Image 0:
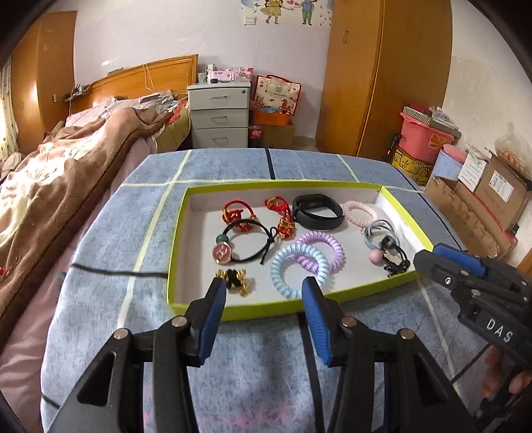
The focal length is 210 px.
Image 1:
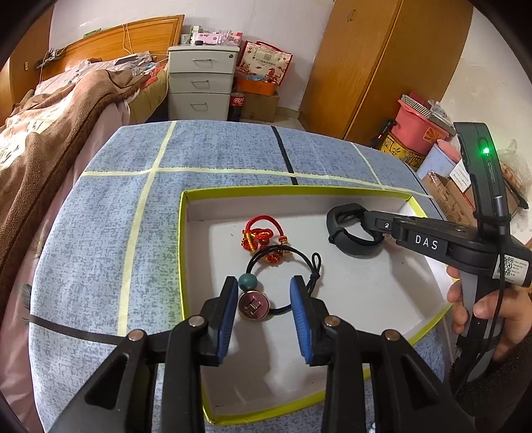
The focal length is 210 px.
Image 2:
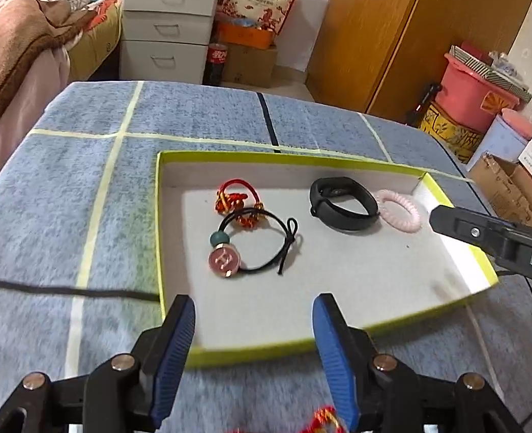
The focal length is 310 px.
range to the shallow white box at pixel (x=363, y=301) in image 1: 14.9 centimeters
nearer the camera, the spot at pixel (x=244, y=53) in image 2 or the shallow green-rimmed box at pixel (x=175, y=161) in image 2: the shallow green-rimmed box at pixel (x=175, y=161) in image 2
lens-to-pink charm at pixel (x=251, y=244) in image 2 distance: 22.0 centimeters
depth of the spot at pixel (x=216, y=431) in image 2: 13.3 centimeters
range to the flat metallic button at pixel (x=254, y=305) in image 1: 12.4 centimeters
